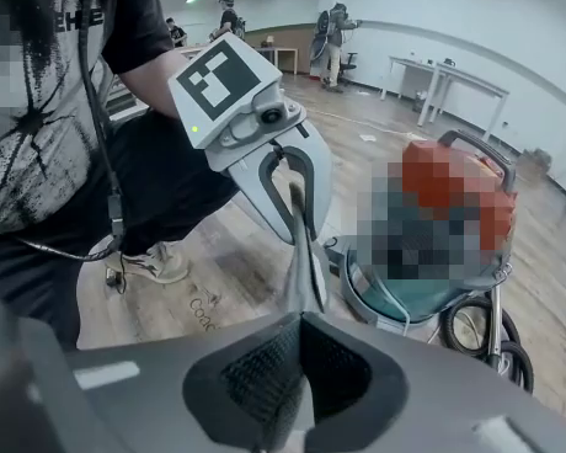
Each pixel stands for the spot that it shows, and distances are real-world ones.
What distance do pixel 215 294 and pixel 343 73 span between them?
4.935 m

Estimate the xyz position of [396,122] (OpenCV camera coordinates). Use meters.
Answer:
(1.274, -1.205, 1.710)

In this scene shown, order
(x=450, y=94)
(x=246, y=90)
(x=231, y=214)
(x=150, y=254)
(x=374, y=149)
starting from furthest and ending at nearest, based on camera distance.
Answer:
(x=450, y=94) > (x=374, y=149) > (x=231, y=214) > (x=150, y=254) > (x=246, y=90)

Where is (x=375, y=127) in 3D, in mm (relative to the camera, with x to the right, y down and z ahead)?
(882, -972, 1529)

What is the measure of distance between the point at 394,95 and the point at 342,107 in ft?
7.528

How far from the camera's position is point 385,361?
0.049 metres

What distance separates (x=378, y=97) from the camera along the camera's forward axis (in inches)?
102.84

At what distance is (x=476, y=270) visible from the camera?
0.182m

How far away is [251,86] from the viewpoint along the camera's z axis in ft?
0.431

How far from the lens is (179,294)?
54.0 centimetres

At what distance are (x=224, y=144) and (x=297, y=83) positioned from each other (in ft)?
13.566

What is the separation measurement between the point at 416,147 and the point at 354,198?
0.565 meters

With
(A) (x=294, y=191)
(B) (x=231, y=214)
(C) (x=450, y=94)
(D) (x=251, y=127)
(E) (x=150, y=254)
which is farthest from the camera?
(C) (x=450, y=94)

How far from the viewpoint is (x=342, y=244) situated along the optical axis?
53.5 centimetres

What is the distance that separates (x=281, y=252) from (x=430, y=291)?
455 mm

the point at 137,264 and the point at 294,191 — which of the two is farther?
the point at 137,264

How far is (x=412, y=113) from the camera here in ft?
6.917

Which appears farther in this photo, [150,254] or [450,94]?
[450,94]

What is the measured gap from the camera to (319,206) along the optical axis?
175 millimetres

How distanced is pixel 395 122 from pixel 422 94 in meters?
1.299

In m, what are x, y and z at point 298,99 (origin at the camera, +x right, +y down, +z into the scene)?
(0.168, -1.695, 2.173)

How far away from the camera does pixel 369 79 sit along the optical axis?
3.153 metres
